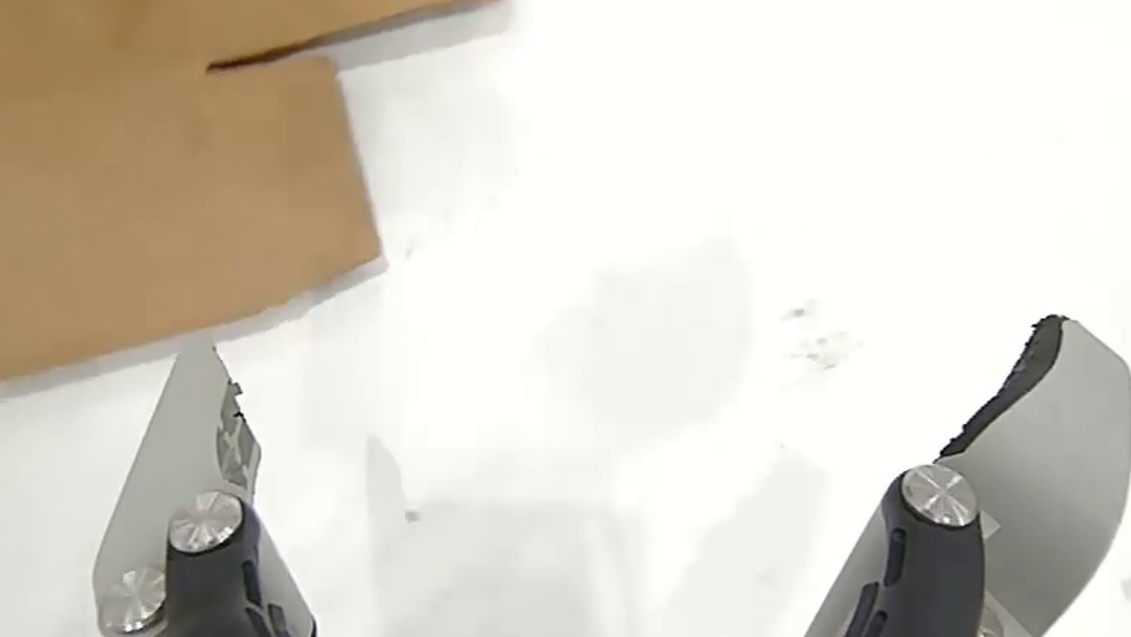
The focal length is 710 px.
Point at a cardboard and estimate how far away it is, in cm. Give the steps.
Pixel: (94, 223)
Edge pixels: (24, 103), (88, 356)
Apparent size = sqrt((88 - 24)**2 + (356 - 103)**2) = 261 px
True size ~ 8.3 cm
Distance = focal length * true size / apparent size = 710 * 8.3 / 261 = 22.6 cm
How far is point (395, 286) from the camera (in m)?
0.226
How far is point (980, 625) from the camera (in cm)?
6.5
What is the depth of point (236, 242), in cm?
21.6
